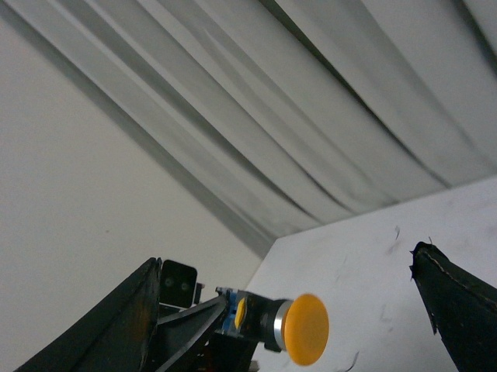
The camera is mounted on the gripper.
* **left-right and up-down from the gripper's centerline to the yellow button at column 306, row 325:** Right: 1.0 inches, down: 3.3 inches
* **the yellow button at column 306, row 325 depth:** 6.9 inches
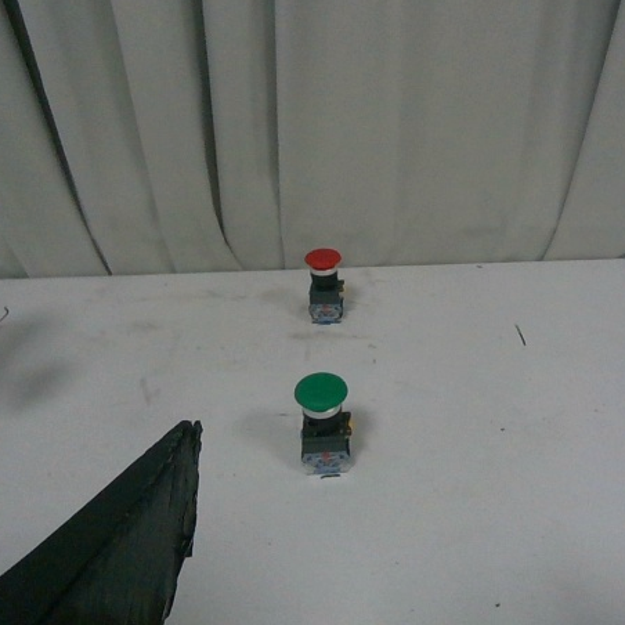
* **the green button depth:** 15.4 inches
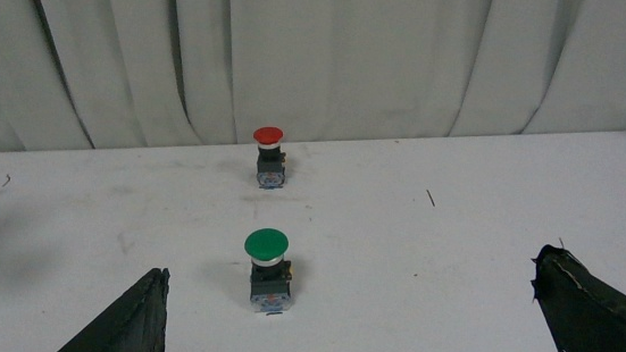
* **the green button depth:** 15.5 inches
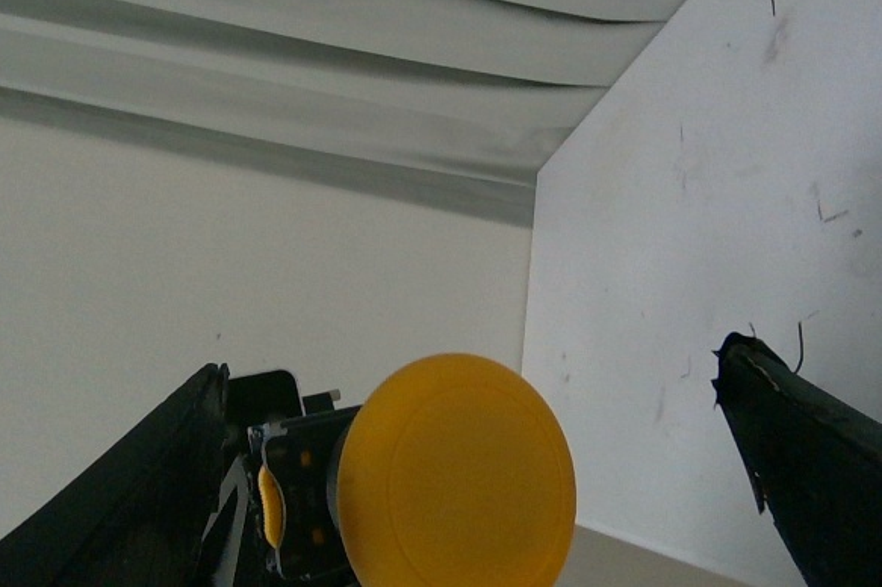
* **the yellow button at column 456, row 484 depth:** 3.1 inches
